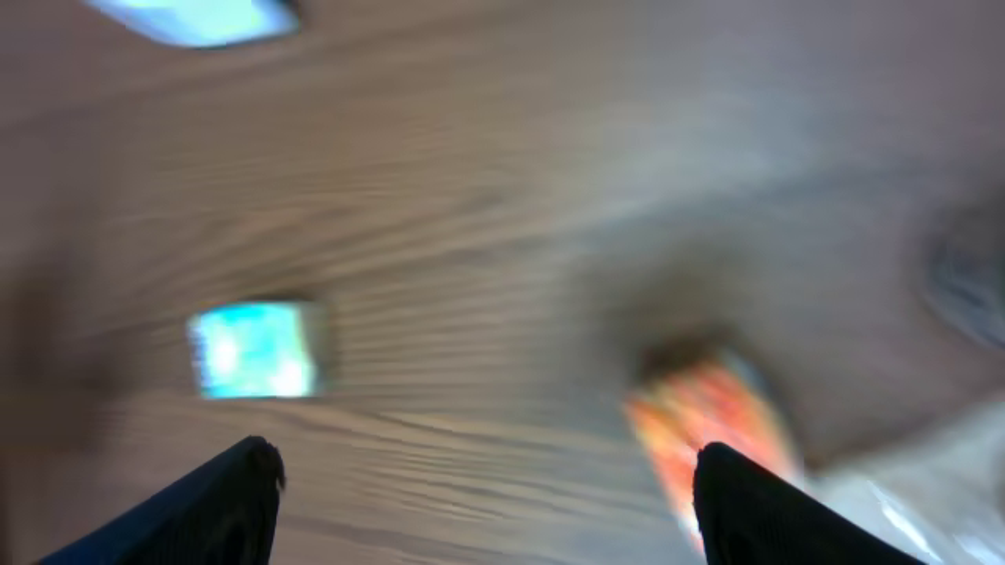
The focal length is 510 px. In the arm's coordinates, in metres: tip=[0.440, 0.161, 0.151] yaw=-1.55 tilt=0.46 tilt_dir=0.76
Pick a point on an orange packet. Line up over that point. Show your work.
Orange packet: pixel (715, 424)
Going straight down, the gripper lands at: (604, 323)
Gap right in the image ≈ 0.049 m
Gap up in the image ≈ -0.034 m
Image right, in the arm's axes = (cos(yaw), sin(yaw)) = (cos(-1.55), sin(-1.55)) = (0.021, -1.000)
Image up, in the arm's axes = (-sin(yaw), cos(yaw)) = (1.000, 0.021)
Move = gap right × image right + gap up × image up = 0.049 × (0.021, -1.000) + (-0.034) × (1.000, 0.021) = (-0.033, -0.050) m
New position = tip + move = (0.440, 0.161) + (-0.033, -0.050) = (0.407, 0.111) m
Distance to move = √((-0.033)² + (-0.050)²) = 0.060 m
Lined up before moving (within 0.02 m)? 0.060 ≥ 0.02, so no
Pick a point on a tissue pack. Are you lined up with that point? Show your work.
Tissue pack: pixel (252, 349)
Going straight down, the gripper lands at: (604, 323)
Gap right in the image ≈ -0.193 m
Gap up in the image ≈ -0.023 m
Image right, in the arm's axes = (cos(yaw), sin(yaw)) = (cos(-1.55), sin(-1.55)) = (0.021, -1.000)
Image up, in the arm's axes = (-sin(yaw), cos(yaw)) = (1.000, 0.021)
Move = gap right × image right + gap up × image up = -0.193 × (0.021, -1.000) + (-0.023) × (1.000, 0.021) = (-0.027, 0.193) m
New position = tip + move = (0.440, 0.161) + (-0.027, 0.193) = (0.413, 0.354) m
Distance to move = √((-0.027)² + 0.193²) = 0.195 m
Lined up (within 0.02 m)? 0.195 ≥ 0.02, so no
